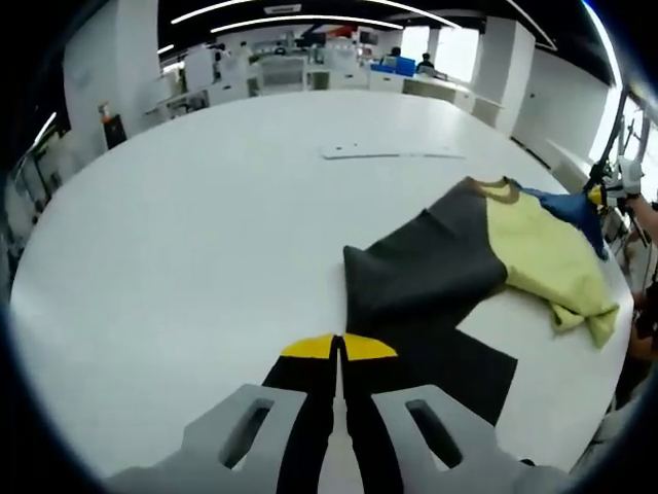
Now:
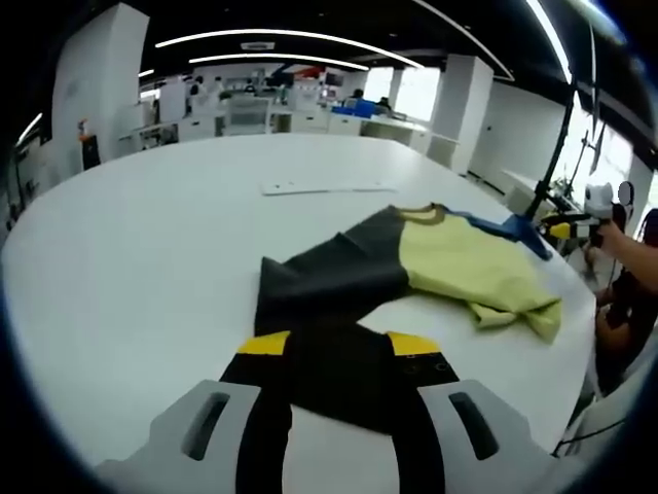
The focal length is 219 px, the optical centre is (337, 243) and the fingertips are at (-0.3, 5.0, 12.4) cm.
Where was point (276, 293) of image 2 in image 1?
[369, 292]
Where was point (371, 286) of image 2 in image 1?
[472, 283]
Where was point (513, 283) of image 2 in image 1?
[585, 282]
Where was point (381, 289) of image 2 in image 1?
[481, 287]
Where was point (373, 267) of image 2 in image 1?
[468, 255]
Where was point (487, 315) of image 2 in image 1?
[566, 319]
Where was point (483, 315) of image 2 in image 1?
[563, 318]
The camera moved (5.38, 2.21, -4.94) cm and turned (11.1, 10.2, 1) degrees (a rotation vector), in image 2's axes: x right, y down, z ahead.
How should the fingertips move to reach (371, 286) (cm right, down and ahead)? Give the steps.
Match in image 1: (472, 283)
Lens distortion: too large to triangulate
Depth by eye ~ 21.9 cm
Right of the camera = (x - centre x) * depth / focal length = (371 - 337) * 21.9 / 219 = 3.4 cm
Down from the camera = (y - centre y) * depth / focal length = (286 - 243) * 21.9 / 219 = 4.3 cm
Offset = (right, down, depth) - fingertips = (3.4, 4.3, 21.9) - (-0.3, 5.0, 12.4) = (3.7, -0.7, 9.5) cm
Between the fingers? no
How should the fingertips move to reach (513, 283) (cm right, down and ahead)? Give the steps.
Match in image 1: (585, 282)
Lens distortion: too large to triangulate
Depth by eye ~ 22.1 cm
Right of the camera ~ 23.8 cm
Down from the camera ~ 5.4 cm
Offset = (right, down, depth) - fingertips = (23.8, 5.4, 22.1) - (-0.3, 5.0, 12.4) = (24.1, 0.4, 9.7) cm
Between the fingers? no
